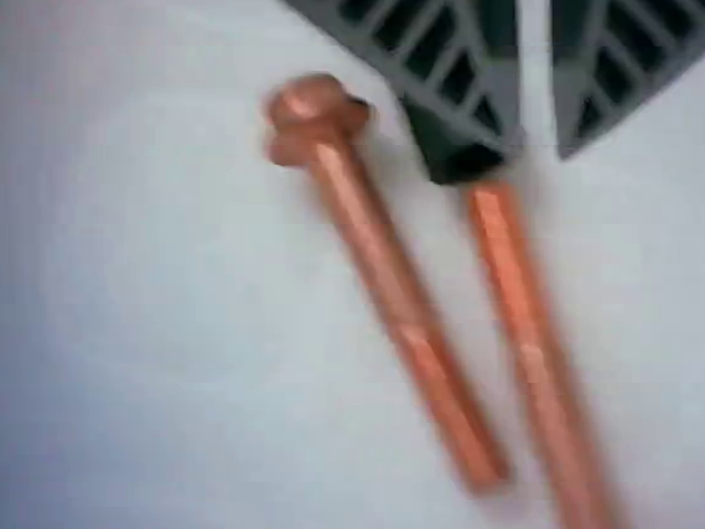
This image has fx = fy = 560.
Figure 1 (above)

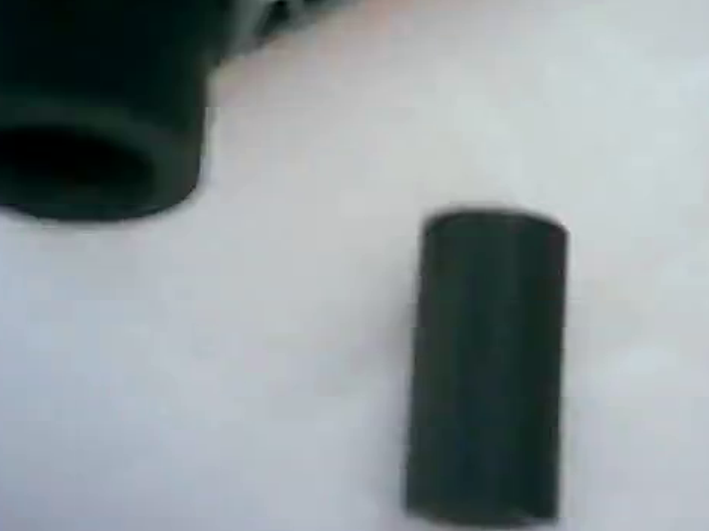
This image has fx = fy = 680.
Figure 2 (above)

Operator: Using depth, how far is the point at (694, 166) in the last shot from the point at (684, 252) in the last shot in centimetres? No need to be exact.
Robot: 2 centimeters.
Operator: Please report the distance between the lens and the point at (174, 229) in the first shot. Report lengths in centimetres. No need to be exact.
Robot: 21 centimeters.
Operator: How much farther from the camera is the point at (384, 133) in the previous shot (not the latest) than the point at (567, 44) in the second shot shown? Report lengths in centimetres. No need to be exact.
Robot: 3 centimeters.
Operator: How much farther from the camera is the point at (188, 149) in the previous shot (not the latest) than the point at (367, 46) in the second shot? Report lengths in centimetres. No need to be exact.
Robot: 3 centimeters.
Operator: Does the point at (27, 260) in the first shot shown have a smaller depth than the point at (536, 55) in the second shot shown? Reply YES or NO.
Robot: NO.
